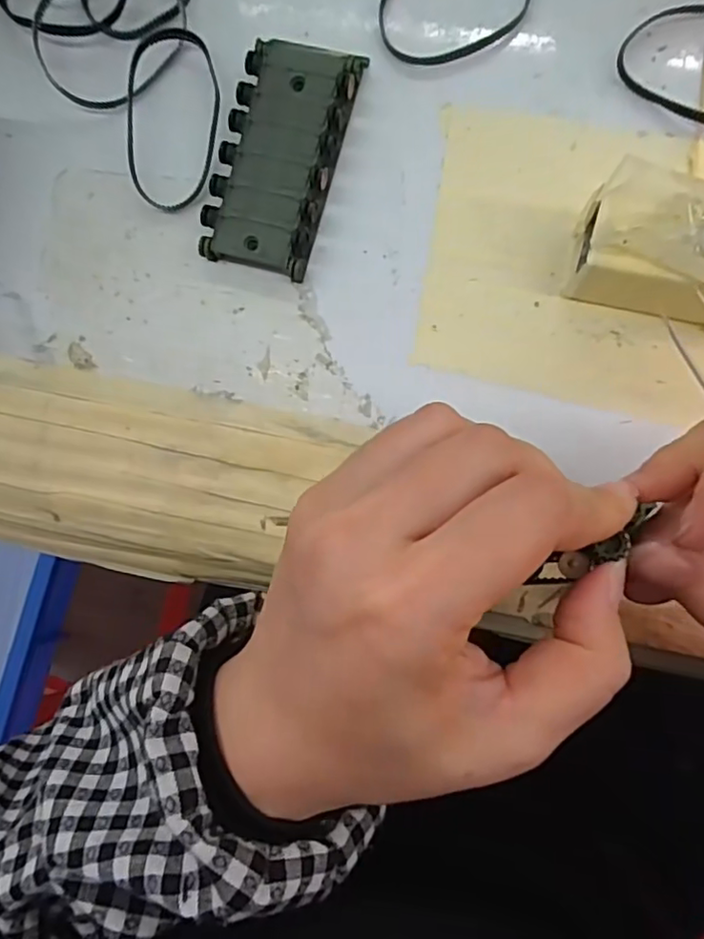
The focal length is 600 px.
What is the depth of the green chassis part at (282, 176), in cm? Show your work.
Edge pixels: (311, 45), (245, 265)
True span ≈ 9.2 cm
Span in the image = √((311 - 245)² + (265 - 45)²) = 230 px
Distance = focal length · true span / span in the image = 600 · 9.2 / 230 = 24.0 cm
